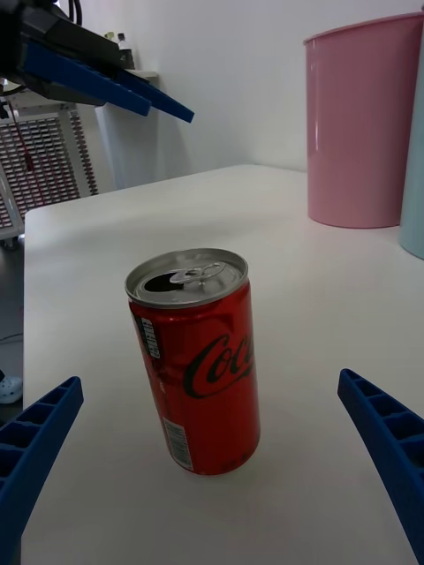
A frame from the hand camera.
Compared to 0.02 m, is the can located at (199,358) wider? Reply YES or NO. YES
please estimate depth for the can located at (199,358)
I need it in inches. 5.3
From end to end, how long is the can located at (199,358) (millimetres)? 110
